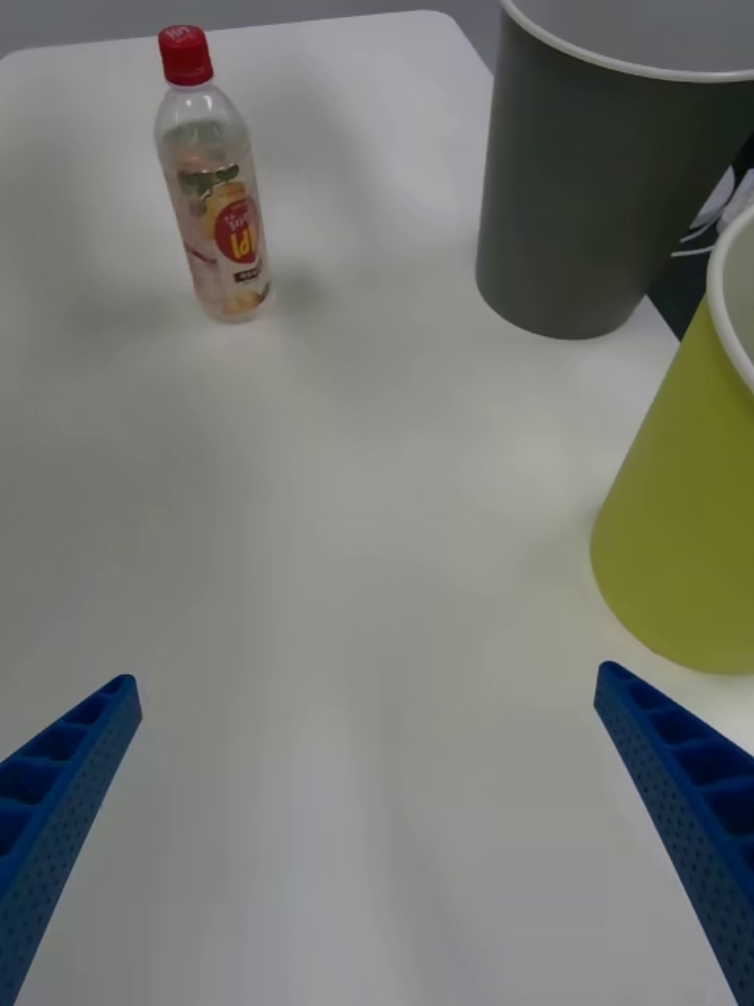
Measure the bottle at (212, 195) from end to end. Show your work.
Real size ~ 20.6 cm
Edge pixels: (179, 27), (238, 321)
Apparent size = sqrt((238 - 179)**2 + (321 - 27)**2) = 300 px
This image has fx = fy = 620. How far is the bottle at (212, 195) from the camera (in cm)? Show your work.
Distance from the camera = focal length * real size / apparent size = 620 * 20.6 / 300 = 42.6 cm
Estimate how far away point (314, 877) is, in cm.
33.6
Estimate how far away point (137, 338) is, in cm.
51.7
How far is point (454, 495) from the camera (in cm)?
46.8
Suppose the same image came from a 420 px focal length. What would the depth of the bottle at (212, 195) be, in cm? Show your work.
Distance from the camera = focal length * real size / apparent size = 420 * 20.6 / 300 = 28.8 cm
